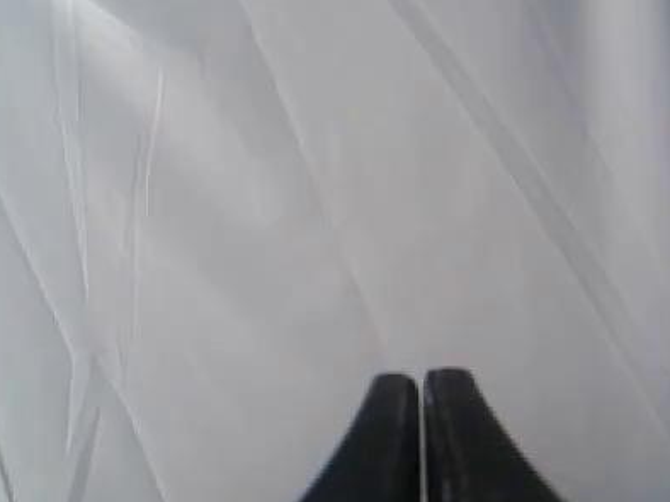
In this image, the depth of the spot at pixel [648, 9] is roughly 79.0 centimeters.
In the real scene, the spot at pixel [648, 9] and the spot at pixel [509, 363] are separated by 37.2 centimeters, point to point.
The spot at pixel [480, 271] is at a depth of 80.9 centimeters.
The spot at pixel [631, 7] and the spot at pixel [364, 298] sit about 38.8 centimeters from each other.
